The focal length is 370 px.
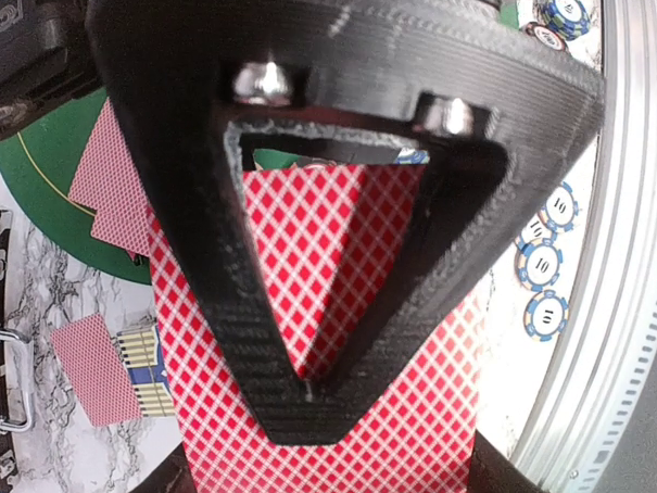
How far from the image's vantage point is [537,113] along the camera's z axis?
0.04 meters

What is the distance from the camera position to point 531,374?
0.24 meters

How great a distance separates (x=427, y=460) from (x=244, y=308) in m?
0.05

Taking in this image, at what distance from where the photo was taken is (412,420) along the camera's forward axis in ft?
0.22

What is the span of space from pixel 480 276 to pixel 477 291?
1.6 centimetres

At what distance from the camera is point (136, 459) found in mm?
241

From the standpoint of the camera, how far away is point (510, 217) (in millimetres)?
45

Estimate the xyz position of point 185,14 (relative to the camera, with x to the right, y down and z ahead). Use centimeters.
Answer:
(-1.4, -2.2, 2.9)

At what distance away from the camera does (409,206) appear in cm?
6.2

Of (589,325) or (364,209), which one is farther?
(589,325)

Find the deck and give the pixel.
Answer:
(432, 417)

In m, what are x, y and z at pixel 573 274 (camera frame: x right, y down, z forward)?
(0.187, 0.021, 0.237)

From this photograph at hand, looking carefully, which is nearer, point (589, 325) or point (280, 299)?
point (280, 299)

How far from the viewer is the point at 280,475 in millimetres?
66

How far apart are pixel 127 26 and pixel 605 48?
1.201 ft

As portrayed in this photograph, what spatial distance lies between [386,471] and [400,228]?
0.05 metres

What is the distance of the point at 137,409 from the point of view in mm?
239
